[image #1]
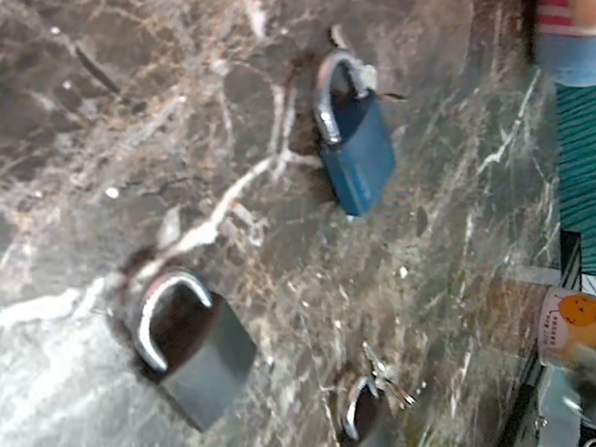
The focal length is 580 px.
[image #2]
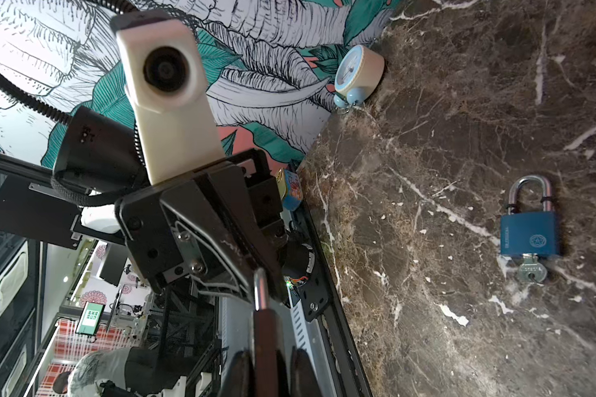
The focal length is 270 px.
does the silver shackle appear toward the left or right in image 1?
Left
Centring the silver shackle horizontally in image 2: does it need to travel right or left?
Left
